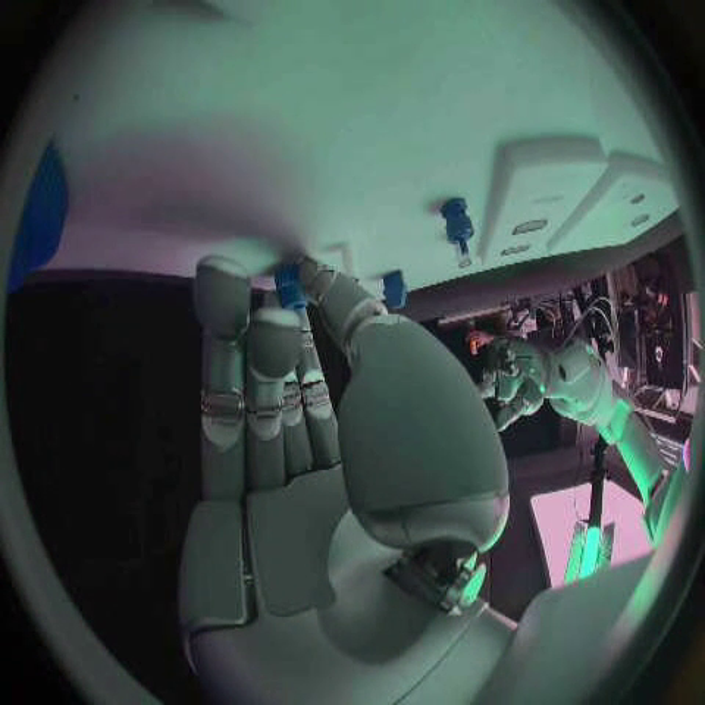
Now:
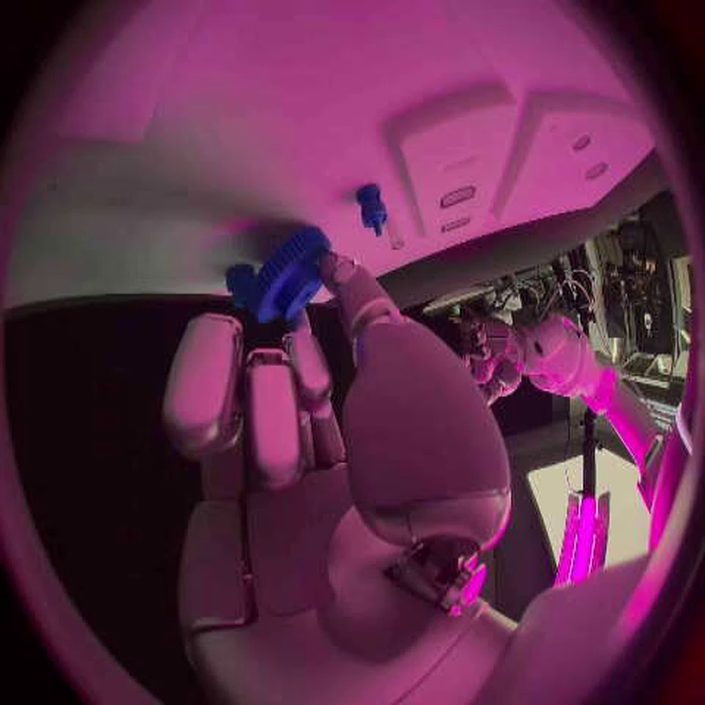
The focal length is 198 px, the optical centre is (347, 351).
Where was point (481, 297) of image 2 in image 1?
[496, 315]
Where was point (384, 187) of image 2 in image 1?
[470, 204]
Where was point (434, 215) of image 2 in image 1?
[502, 239]
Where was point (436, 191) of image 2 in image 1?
[516, 219]
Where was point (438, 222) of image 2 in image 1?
[502, 246]
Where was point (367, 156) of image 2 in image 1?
[472, 172]
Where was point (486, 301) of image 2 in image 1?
[503, 319]
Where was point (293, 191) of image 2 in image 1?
[388, 188]
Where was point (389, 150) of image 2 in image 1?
[493, 172]
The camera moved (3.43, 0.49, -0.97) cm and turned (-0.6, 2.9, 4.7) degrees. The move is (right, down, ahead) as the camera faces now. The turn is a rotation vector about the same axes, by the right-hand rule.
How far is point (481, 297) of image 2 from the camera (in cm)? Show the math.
Same point in image 1: (496, 315)
Lens distortion: too large to triangulate
Estimated depth ~ 135.0 cm
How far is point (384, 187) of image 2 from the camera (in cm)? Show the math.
Same point in image 1: (470, 204)
Lens distortion: too large to triangulate
Estimated depth ~ 9.1 cm
